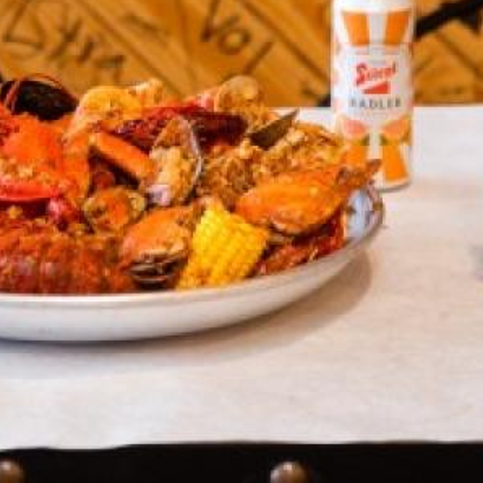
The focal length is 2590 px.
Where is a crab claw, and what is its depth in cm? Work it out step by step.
Location: (302, 198)
Edge pixels: (239, 214), (378, 167)
Size in the image = √((378 − 239)² + (214 − 167)²) = 147 px
Real size ≈ 10.6 cm
Depth = focal length × real size / size in the image = 2590 × 10.6 / 147 = 186.8 cm
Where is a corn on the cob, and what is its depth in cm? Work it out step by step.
Location: (222, 250)
Edge pixels: (179, 287), (250, 224)
Size in the image = √((250 − 179)² + (287 − 224)²) = 95 px
Real size ≈ 6.7 cm
Depth = focal length × real size / size in the image = 2590 × 6.7 / 95 = 182.7 cm
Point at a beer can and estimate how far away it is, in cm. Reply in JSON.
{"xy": [375, 73], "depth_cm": 208.8}
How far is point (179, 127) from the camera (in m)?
1.944
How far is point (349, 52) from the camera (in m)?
2.088
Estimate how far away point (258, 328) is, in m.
1.831
